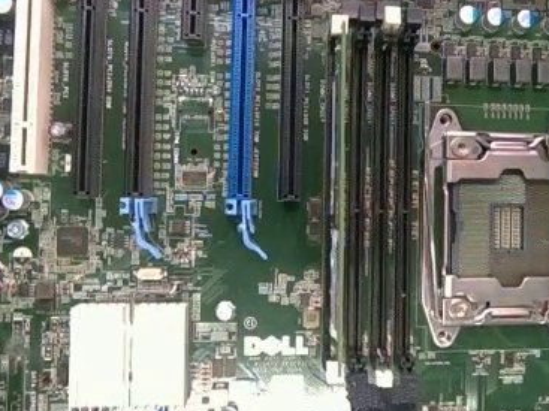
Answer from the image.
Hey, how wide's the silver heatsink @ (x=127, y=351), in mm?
44
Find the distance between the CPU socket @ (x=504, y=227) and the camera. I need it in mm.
259
